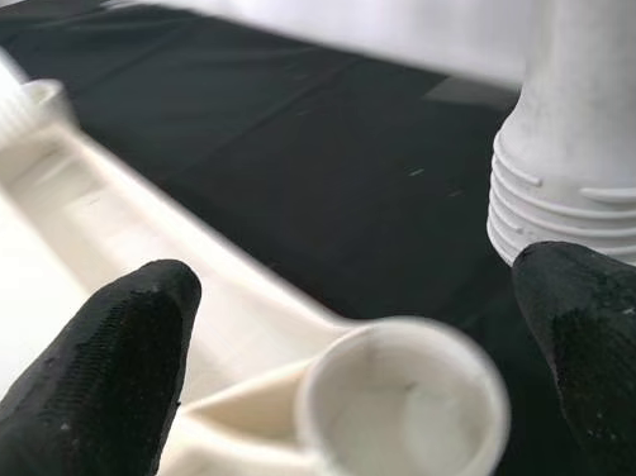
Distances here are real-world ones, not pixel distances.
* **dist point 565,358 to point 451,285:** 165 millimetres.
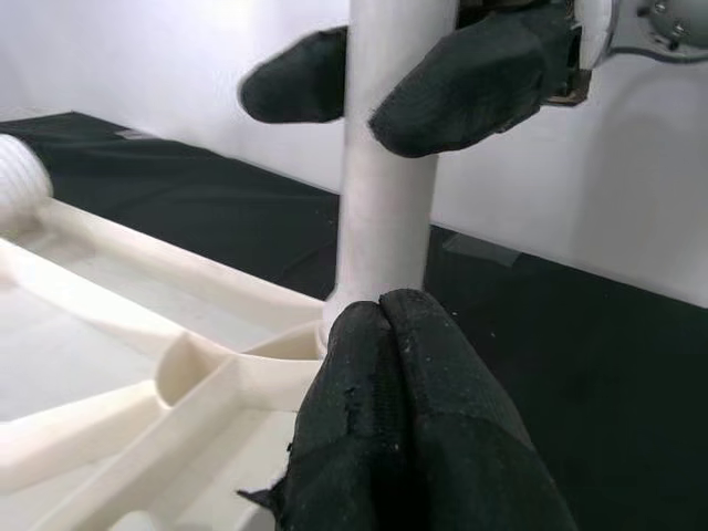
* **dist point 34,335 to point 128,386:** 81 millimetres.
